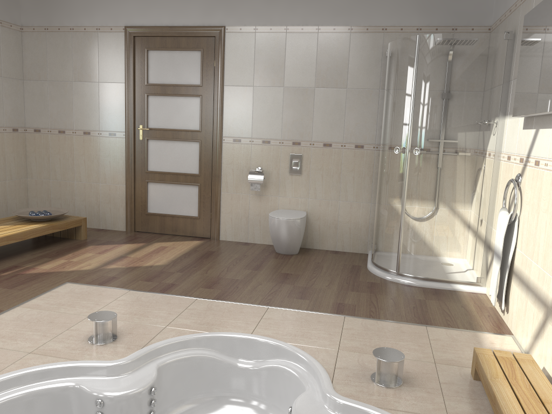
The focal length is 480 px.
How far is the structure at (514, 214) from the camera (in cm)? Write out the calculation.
Opposite edges: (516, 175), (510, 222)
True span ≈ 30.4 cm
Span in the image = √((516 - 510)² + (222 - 175)²) = 47 px
Depth = focal length × true span / span in the image = 480 × 30.4 / 47 = 310.5 cm
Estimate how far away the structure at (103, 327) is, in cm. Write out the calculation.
Opposite edges: (102, 310), (102, 344)
True span ≈ 18.2 cm
Span in the image = 344 - 310 = 34 px
Depth = focal length × true span / span in the image = 480 × 18.2 / 34 = 256.9 cm
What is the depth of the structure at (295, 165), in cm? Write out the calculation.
Opposite edges: (296, 154), (295, 174)
True span ≈ 20.2 cm
Span in the image = √((296 - 295)² + (174 - 154)²) = 20 px
Depth = focal length × true span / span in the image = 480 × 20.2 / 20 = 484.8 cm
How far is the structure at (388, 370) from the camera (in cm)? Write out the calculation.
Opposite edges: (388, 347), (388, 387)
True span ≈ 19.1 cm
Span in the image = 387 - 347 = 40 px
Depth = focal length × true span / span in the image = 480 × 19.1 / 40 = 229.2 cm
